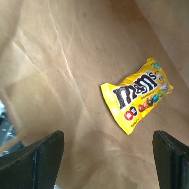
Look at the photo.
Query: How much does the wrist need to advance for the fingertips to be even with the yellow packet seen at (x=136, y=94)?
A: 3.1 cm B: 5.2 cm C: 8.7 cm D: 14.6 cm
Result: C
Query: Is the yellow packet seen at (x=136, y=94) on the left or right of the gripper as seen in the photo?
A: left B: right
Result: B
